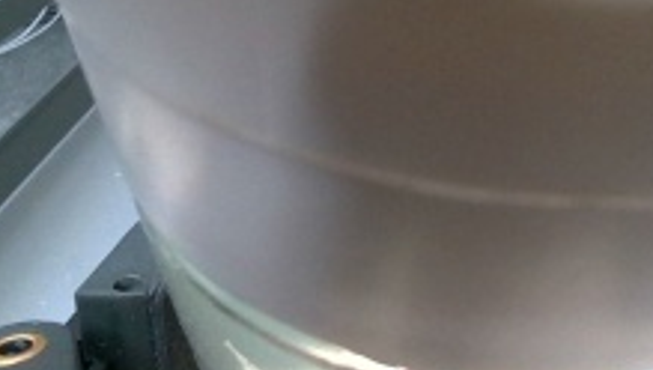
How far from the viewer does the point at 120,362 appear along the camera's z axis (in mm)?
76

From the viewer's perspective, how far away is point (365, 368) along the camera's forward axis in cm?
6.0

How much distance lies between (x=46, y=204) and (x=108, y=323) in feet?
0.51

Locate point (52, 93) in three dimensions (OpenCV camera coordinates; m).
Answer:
(-0.096, -0.032, 0.235)

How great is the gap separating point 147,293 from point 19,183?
16.8 centimetres

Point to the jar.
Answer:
(490, 129)

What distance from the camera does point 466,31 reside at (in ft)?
0.13

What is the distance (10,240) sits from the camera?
20.6 centimetres

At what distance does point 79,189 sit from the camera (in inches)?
8.65

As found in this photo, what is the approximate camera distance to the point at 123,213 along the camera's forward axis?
0.21 metres

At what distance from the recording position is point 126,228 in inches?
8.04

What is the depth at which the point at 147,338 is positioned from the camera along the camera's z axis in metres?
0.08

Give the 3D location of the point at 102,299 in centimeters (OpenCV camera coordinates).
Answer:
(-2.5, 1.3, 7.5)

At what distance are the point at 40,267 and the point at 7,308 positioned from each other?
0.60 inches
